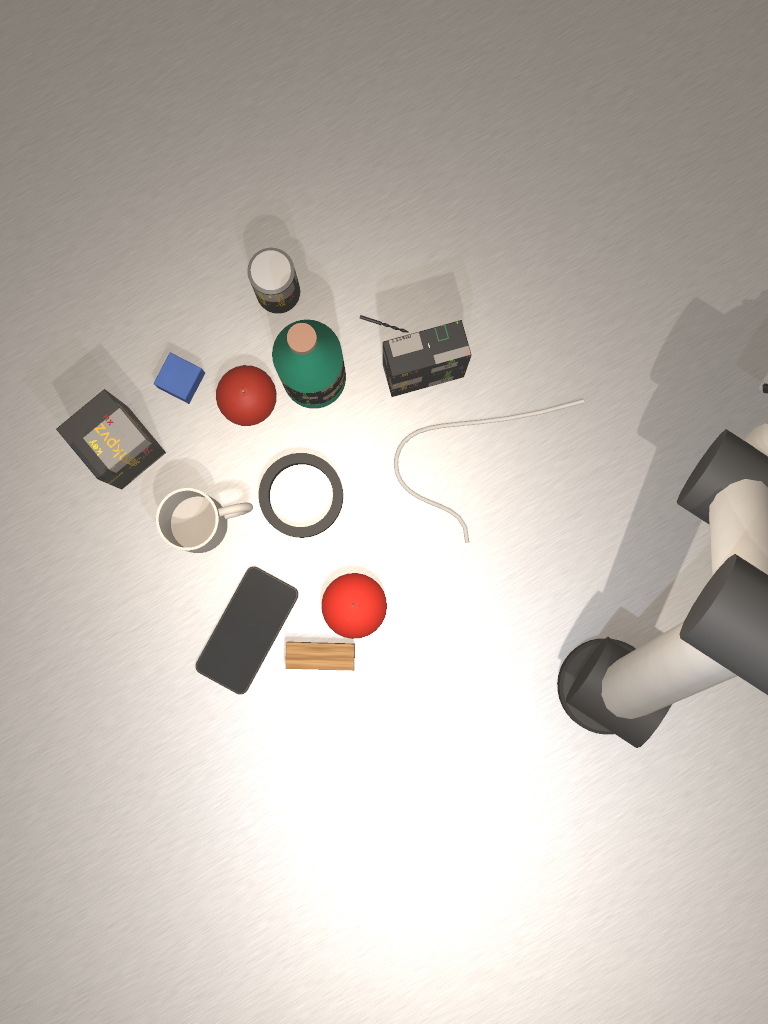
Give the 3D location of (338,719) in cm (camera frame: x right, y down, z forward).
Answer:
(-5.4, 24.6, 197.9)

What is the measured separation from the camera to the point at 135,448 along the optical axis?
72.03 inches

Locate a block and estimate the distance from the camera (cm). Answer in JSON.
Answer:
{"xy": [179, 378], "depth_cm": 195.9}

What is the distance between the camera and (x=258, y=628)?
1977 millimetres

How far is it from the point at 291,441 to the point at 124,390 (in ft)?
0.686

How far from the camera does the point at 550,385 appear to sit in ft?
6.563

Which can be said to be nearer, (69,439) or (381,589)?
(69,439)

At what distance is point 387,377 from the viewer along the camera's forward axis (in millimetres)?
1956

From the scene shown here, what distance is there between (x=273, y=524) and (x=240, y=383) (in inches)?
6.71

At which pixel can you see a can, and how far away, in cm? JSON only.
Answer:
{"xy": [274, 280], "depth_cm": 187.2}

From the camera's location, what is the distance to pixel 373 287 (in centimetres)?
200.7

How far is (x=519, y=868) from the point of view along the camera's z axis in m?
1.970

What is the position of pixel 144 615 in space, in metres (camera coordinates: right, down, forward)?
(-0.284, 0.123, 1.986)

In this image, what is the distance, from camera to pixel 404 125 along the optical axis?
2.017 m

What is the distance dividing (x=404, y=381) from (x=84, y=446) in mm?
363

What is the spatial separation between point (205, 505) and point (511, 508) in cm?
36.4

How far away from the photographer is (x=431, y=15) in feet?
6.642

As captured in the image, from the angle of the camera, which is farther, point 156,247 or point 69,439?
point 156,247
